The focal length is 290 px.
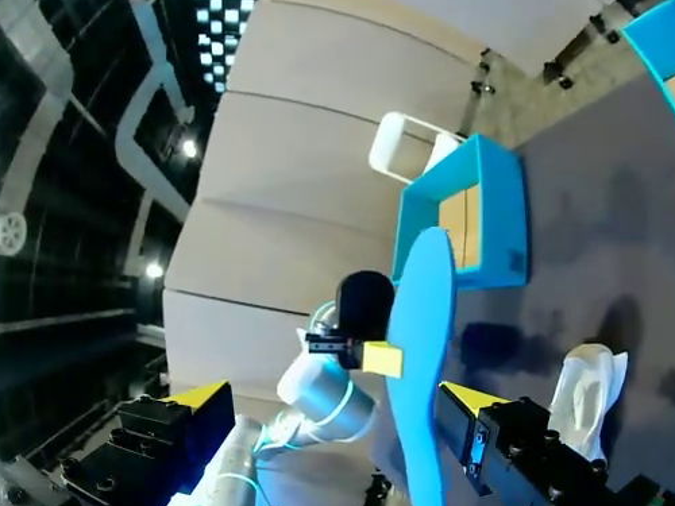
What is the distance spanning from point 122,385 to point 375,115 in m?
6.797

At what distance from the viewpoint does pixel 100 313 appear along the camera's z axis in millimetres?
3909

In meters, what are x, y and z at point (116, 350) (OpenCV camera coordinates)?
(-4.644, 1.886, 4.367)

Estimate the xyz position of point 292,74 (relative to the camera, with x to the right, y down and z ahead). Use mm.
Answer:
(-314, -1281, 1726)

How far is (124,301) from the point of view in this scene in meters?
4.596

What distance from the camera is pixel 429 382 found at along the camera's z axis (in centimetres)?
16.5

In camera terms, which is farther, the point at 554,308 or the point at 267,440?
the point at 267,440

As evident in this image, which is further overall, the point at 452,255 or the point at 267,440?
the point at 267,440

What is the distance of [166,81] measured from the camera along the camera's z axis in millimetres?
3802

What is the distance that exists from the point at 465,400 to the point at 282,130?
203.0 centimetres

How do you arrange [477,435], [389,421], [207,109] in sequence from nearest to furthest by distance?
[477,435]
[389,421]
[207,109]

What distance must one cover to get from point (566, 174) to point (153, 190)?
616.4 centimetres

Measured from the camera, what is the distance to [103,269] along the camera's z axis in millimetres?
3908

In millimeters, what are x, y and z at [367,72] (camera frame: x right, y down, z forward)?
(221, -1342, 1784)

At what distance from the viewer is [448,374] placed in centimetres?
64.4

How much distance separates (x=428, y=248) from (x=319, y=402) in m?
0.335

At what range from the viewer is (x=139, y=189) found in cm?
451.7

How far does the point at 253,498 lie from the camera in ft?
1.382

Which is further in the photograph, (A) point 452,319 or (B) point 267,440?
(B) point 267,440

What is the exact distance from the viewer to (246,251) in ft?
5.771

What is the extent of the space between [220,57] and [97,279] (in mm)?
4486

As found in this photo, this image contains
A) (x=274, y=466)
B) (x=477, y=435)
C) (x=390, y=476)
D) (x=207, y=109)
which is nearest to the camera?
(x=477, y=435)

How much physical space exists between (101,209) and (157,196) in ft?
4.811
